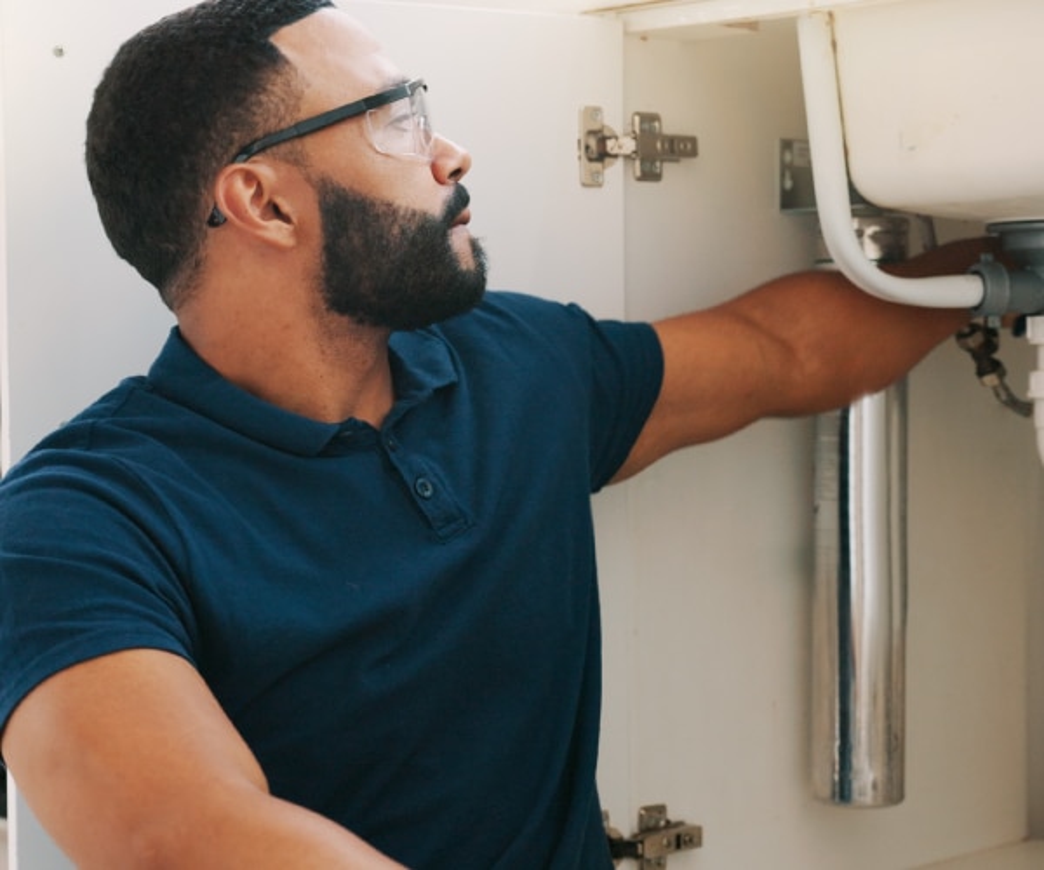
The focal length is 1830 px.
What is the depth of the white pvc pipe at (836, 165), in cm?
137.0
